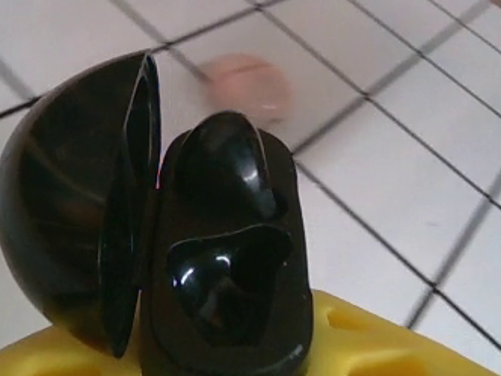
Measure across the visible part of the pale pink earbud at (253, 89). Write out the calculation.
Physical span: about 6.2 cm
Edges: (196, 69), (293, 103)
Span in pixels = sqrt((293 - 196)^2 + (103 - 69)^2) = 103 px
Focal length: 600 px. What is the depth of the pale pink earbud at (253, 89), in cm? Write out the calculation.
Distance = focal length * physical span / span in pixels = 600 * 6.2 / 103 = 36.1 cm
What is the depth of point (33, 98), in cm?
29.6
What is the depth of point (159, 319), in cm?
6.6
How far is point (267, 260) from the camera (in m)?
0.077
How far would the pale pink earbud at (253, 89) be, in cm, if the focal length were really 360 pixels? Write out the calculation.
Distance = focal length * physical span / span in pixels = 360 * 6.2 / 103 = 21.7 cm
